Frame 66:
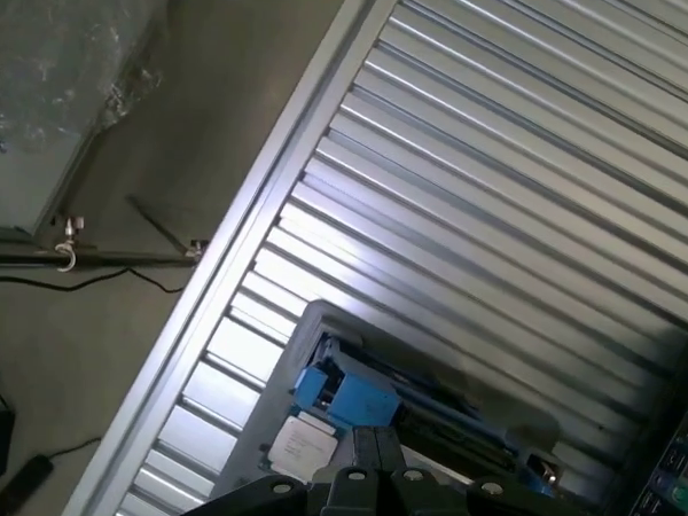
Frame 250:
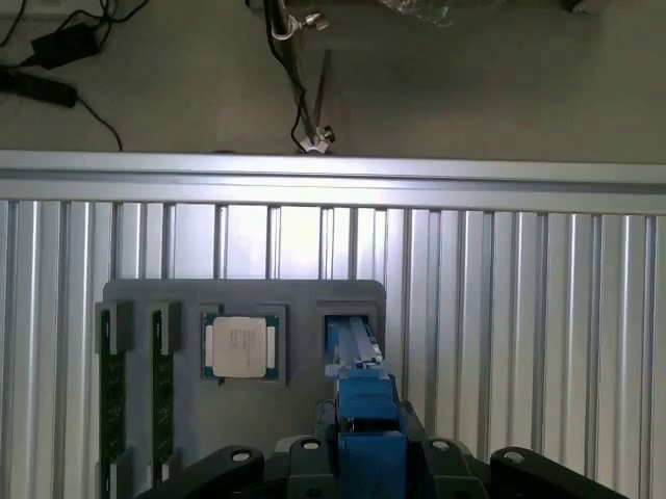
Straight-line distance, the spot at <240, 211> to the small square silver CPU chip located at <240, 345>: 10 cm.
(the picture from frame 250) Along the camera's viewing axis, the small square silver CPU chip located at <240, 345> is 28 cm out.
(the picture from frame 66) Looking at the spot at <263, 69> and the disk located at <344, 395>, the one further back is the spot at <263, 69>.
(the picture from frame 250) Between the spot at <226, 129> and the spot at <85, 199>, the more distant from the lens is the spot at <226, 129>.
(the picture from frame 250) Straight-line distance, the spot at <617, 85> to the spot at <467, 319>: 126 cm.
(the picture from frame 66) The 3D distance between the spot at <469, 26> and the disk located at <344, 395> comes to 31 cm.
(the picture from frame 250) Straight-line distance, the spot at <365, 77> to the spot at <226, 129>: 42 cm.
